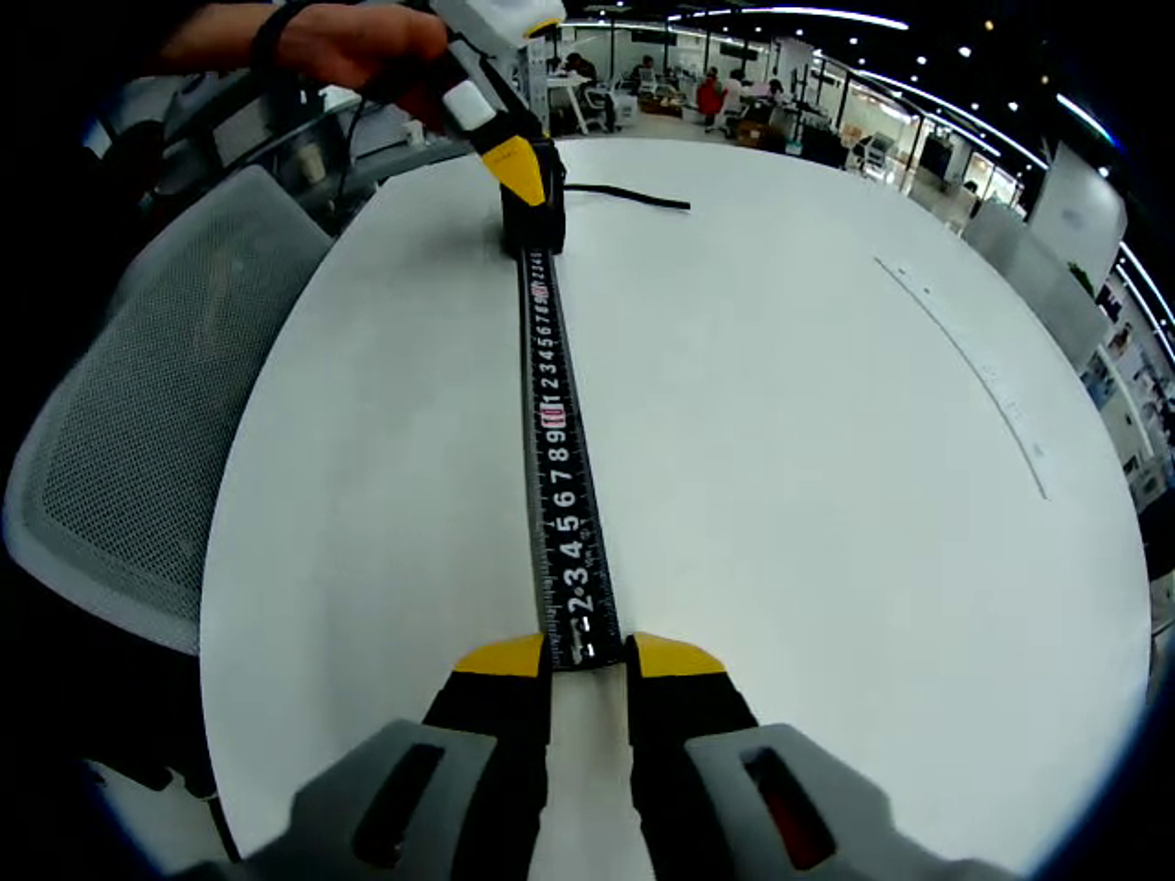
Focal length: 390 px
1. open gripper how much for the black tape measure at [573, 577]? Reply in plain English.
To grasp the black tape measure at [573, 577], the gripper must open about 2.4 centimetres.
